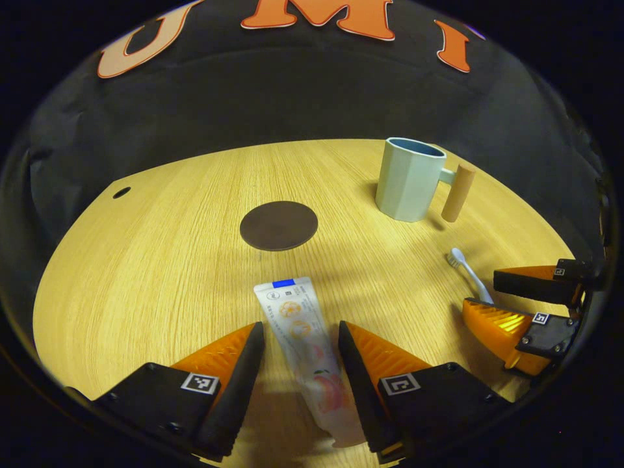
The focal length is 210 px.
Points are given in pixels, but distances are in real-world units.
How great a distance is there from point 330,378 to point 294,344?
0.04 m

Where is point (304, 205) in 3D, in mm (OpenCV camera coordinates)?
(-9, -41, 254)

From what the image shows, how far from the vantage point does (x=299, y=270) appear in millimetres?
180

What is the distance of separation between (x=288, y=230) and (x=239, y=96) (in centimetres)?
40.1

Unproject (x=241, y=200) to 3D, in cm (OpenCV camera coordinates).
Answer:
(-9.9, -5.4, 27.4)

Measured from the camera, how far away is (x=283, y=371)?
11.1cm

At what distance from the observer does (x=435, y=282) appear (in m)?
0.16

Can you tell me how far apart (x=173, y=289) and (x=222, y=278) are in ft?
0.18

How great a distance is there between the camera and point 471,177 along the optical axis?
150 mm

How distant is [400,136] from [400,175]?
442 mm

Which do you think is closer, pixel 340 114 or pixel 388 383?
pixel 388 383

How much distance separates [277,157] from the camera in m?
0.39

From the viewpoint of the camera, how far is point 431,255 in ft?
0.62

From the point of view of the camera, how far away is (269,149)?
0.43 metres

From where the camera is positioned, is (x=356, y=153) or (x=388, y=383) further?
(x=356, y=153)

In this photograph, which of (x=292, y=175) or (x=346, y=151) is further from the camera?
(x=346, y=151)

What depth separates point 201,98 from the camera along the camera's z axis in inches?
12.67

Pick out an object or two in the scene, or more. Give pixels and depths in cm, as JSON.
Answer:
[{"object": "toothpaste", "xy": [304, 341], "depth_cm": 12.4}, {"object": "wooden desktop", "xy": [158, 259], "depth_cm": 18.6}, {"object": "coaster", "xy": [278, 225], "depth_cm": 22.6}]
